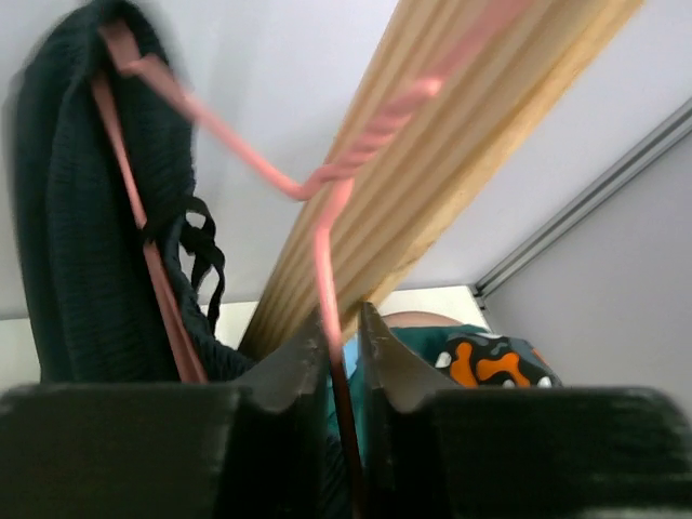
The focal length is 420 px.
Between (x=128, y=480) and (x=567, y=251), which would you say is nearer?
(x=128, y=480)

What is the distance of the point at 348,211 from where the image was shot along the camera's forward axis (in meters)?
0.141

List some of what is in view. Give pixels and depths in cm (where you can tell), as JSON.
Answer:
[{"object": "black shorts", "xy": [76, 216], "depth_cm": 18.9}, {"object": "wooden rod", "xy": [465, 119], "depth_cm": 10.3}, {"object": "pink hanger", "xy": [324, 178]}, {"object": "drawstring", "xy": [200, 249], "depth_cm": 21.4}]

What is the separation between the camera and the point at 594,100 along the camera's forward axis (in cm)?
49.3

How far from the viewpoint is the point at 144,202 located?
0.200 metres

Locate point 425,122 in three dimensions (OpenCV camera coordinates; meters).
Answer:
(0.020, -0.036, 0.111)

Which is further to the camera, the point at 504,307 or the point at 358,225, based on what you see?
the point at 504,307

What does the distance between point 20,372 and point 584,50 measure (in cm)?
59.3

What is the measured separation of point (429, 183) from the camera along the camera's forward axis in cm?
11.6

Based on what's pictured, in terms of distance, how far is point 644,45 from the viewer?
0.443 metres

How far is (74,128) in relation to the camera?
0.615ft

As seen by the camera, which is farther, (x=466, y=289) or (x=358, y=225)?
(x=466, y=289)

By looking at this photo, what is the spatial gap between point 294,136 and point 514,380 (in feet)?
0.997

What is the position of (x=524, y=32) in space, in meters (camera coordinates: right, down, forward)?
(0.037, -0.048, 0.087)

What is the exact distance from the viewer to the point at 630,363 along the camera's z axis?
0.657 meters

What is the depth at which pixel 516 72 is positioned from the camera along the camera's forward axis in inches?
3.61

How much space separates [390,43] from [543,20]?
0.046m

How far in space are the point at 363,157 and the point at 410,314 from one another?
0.480 metres
